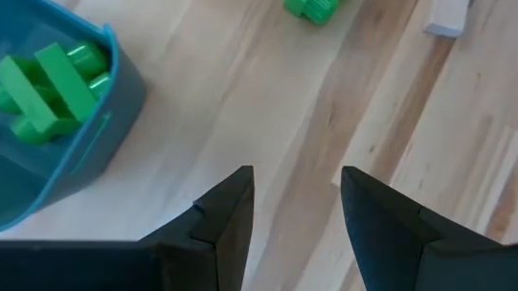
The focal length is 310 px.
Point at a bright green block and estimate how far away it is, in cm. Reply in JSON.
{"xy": [68, 82], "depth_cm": 23.0}
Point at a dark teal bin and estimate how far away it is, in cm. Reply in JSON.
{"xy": [21, 176], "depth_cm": 24.9}
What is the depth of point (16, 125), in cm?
22.5
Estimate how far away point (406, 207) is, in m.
0.07
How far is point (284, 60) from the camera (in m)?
0.27
